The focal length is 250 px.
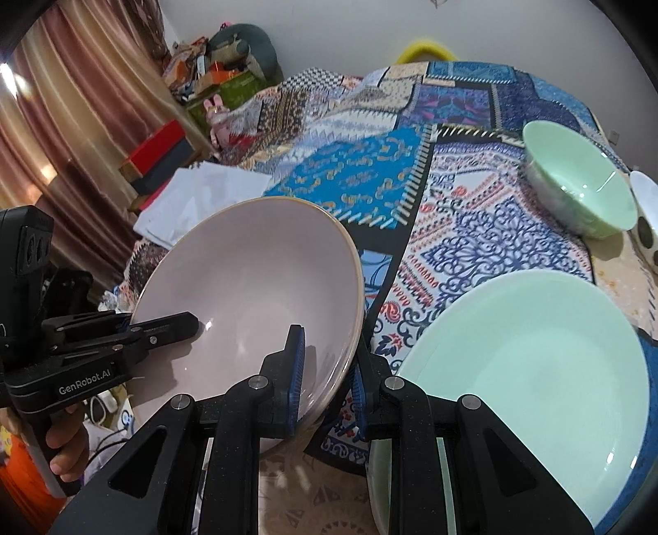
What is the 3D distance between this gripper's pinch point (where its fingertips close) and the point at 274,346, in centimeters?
4.3

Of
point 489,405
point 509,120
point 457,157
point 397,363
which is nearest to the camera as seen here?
point 489,405

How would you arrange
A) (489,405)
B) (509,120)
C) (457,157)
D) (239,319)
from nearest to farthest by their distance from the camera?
(489,405) → (239,319) → (457,157) → (509,120)

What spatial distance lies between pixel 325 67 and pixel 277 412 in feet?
5.675

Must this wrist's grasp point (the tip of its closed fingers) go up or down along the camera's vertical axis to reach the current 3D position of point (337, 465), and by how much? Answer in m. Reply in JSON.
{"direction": "down", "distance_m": 0.076}

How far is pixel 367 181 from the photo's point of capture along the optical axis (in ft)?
0.833

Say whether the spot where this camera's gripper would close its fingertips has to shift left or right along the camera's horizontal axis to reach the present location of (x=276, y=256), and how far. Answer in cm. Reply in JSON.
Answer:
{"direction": "left", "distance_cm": 3.2}

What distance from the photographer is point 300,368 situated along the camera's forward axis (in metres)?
0.094

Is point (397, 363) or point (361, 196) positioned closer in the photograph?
point (397, 363)

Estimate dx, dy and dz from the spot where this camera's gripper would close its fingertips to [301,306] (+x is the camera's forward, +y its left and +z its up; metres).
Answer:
(0.028, 0.014, 0.016)

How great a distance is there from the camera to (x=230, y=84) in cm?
108.0

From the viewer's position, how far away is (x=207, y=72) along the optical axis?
108.8 cm

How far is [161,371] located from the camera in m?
0.138

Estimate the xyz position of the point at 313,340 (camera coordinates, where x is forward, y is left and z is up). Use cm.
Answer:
(13.9, 0.5, -3.8)

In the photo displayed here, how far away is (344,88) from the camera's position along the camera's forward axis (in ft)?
2.258

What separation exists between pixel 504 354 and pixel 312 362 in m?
0.111

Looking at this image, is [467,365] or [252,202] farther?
[252,202]

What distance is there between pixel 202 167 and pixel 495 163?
73.3 cm

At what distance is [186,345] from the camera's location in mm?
163

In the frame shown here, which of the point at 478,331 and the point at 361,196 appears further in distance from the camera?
the point at 361,196

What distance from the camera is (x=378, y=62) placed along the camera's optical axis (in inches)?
41.48

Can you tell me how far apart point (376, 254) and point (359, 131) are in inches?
14.82

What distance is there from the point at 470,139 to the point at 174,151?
1.011m

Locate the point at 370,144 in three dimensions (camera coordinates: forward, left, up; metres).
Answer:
(0.295, -0.062, 0.166)

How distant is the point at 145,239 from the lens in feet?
1.953

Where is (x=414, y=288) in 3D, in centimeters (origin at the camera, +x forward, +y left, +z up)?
(17.0, -6.5, -1.0)

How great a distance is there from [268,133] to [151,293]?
0.816 meters
